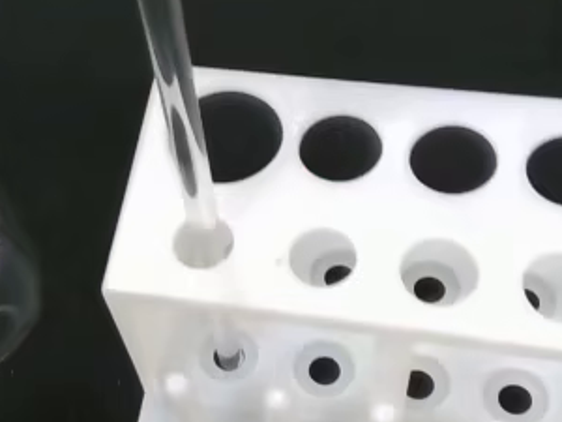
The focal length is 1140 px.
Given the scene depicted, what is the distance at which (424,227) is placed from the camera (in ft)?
0.943

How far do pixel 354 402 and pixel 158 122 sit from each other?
10.9 cm

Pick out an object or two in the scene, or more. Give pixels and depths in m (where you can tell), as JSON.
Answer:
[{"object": "rod", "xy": [158, 4], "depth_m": 0.213}, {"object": "rack", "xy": [435, 344]}]

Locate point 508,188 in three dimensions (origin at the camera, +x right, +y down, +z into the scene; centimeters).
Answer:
(5.6, -0.5, 29.2)

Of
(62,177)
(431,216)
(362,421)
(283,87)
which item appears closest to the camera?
(431,216)

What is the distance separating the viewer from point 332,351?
362 mm

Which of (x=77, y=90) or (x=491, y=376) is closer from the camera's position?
(x=491, y=376)

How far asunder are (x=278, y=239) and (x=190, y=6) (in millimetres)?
173

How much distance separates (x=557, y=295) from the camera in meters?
0.288

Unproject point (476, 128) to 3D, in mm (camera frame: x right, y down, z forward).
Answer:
(50, -21, 301)

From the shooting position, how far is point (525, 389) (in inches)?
14.00

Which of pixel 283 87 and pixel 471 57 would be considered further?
pixel 471 57

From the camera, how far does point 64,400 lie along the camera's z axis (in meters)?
0.363

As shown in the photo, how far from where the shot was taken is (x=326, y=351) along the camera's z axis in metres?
0.362

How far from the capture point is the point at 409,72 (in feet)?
1.364

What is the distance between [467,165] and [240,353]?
99mm

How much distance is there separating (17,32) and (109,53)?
0.039 m

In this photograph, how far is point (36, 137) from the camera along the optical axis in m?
0.411
